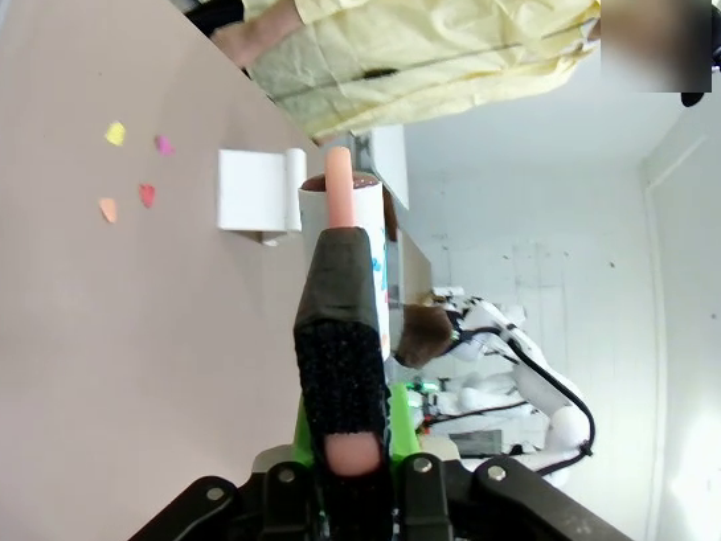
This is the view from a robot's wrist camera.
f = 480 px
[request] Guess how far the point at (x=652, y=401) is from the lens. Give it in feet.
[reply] The distance from the camera to the point at (x=652, y=401) is 10.8 feet.
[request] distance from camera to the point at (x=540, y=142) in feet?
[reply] As far as I can tell, the point at (x=540, y=142) is 11.2 feet from the camera.
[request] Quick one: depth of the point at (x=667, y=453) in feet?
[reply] The point at (x=667, y=453) sits 10.1 feet from the camera.
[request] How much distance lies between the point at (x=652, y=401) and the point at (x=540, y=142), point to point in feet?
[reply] Measured point to point, the point at (x=652, y=401) and the point at (x=540, y=142) are 7.4 feet apart.
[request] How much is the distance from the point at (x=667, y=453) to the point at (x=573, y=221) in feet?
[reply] The segment joining the point at (x=667, y=453) and the point at (x=573, y=221) has a length of 6.8 feet.
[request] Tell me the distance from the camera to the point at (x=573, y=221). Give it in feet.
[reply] From the viewpoint of this photo, the point at (x=573, y=221) is 12.2 feet away.
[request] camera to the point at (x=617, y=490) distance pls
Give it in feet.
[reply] Seen from the camera, the point at (x=617, y=490) lies at a depth of 10.8 feet.
